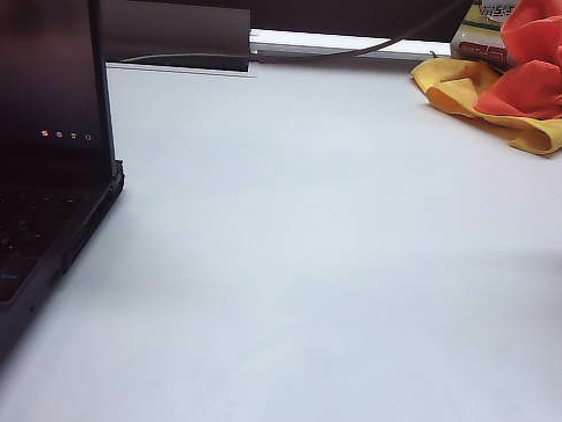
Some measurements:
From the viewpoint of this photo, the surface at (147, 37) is 29.4 inches away.
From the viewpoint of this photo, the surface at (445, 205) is 16.8 inches away.
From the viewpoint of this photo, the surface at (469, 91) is 24.9 inches away.
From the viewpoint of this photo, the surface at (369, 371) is 10.8 inches away.
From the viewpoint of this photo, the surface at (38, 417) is 9.6 inches away.
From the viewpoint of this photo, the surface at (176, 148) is 19.2 inches away.
